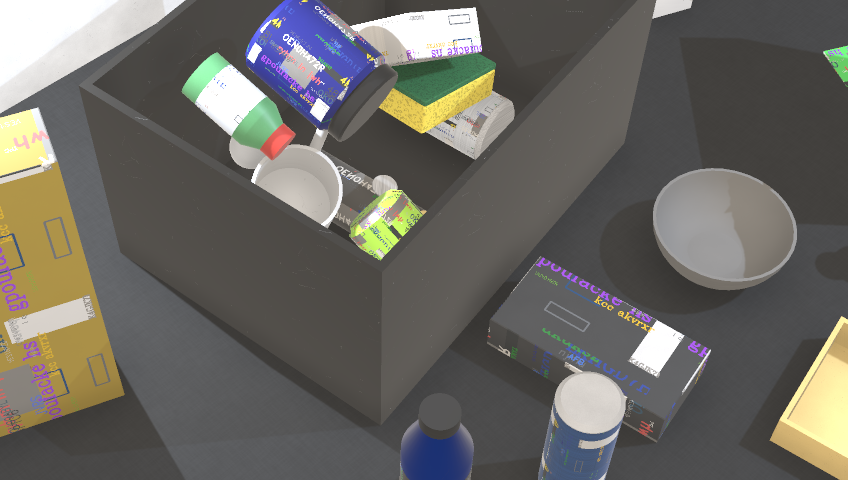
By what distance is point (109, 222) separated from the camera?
124.8 cm

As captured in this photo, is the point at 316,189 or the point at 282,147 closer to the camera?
the point at 282,147

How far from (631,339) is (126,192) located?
0.447 metres

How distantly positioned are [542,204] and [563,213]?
0.078 meters

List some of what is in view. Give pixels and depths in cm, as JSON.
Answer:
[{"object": "coin", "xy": [383, 184], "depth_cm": 120.8}]

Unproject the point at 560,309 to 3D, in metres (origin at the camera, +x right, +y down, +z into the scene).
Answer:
(0.118, 0.060, 1.156)

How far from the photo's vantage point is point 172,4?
58.81 inches

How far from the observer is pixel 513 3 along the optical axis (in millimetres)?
1281

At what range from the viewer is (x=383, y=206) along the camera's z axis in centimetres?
112.6

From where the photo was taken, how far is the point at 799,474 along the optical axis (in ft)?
3.641

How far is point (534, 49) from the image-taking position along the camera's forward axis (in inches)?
51.43

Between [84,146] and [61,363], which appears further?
[84,146]

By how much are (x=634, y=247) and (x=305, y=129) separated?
343 millimetres

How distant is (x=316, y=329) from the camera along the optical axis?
1.079m

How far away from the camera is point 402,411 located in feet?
3.723

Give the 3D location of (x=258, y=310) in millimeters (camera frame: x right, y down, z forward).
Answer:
(-139, 59, 1124)

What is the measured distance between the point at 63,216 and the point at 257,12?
0.342m

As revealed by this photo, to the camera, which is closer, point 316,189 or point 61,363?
point 61,363
